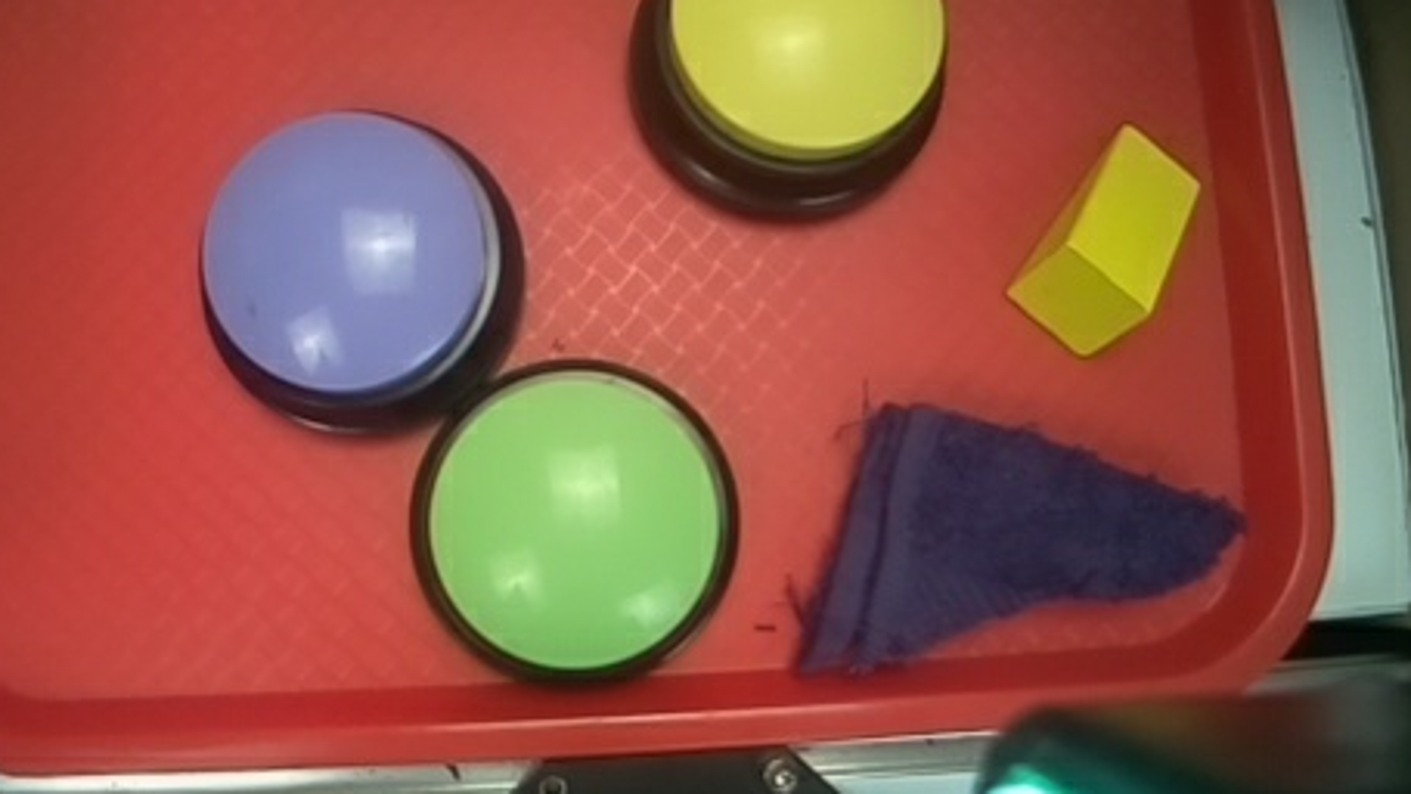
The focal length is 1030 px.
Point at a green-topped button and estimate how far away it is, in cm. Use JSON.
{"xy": [575, 519], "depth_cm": 24.6}
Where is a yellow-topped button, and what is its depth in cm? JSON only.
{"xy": [798, 44], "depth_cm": 25.1}
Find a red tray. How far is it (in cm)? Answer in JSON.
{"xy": [35, 547], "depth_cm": 27.7}
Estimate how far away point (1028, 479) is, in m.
0.282
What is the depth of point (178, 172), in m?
0.283
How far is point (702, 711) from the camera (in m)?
0.268
